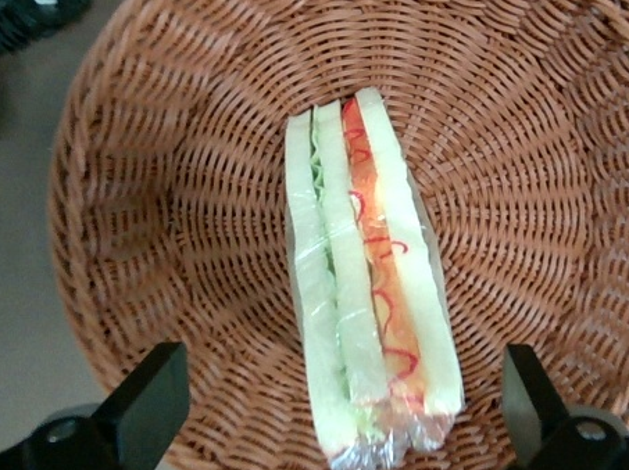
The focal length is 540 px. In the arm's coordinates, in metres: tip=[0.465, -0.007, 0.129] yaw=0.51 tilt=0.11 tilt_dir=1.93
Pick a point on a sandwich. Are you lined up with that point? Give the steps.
Sandwich: pixel (365, 302)
Spot straight below the gripper: (352, 340)
Offset right in the image ≈ 0.005 m
Offset up in the image ≈ 0.010 m
Image right, in the arm's axes = (cos(yaw), sin(yaw)) = (cos(0.51), sin(0.51)) = (0.873, 0.488)
Image up, in the arm's axes = (-sin(yaw), cos(yaw)) = (-0.488, 0.873)
Move = offset right × image right + offset up × image up = 0.005 × (0.873, 0.488) + 0.010 × (-0.488, 0.873) = (-0.001, 0.011) m
Goal = tip + move = (0.465, -0.007) + (-0.001, 0.011) = (0.464, 0.004) m
Length of the move = √((-0.001)² + 0.011²) = 0.011 m
Lined up (within 0.02 m)? 0.011 < 0.02, so yes
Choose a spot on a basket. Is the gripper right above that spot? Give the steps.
Basket: pixel (567, 121)
Spot straight below the gripper: (352, 340)
Offset right in the image ≈ 0.106 m
Offset up in the image ≈ 0.076 m
Image right, in the arm's axes = (cos(yaw), sin(yaw)) = (cos(0.51), sin(0.51)) = (0.873, 0.488)
Image up, in the arm's axes = (-sin(yaw), cos(yaw)) = (-0.488, 0.873)
Move = offset right × image right + offset up × image up = 0.106 × (0.873, 0.488) + 0.076 × (-0.488, 0.873) = (0.055, 0.118) m
Goal = tip + move = (0.465, -0.007) + (0.055, 0.118) = (0.520, 0.111) m
Length of the move = √(0.055² + 0.118²) = 0.130 m
Lined up (within 0.02 m)? 0.130 ≥ 0.02, so no
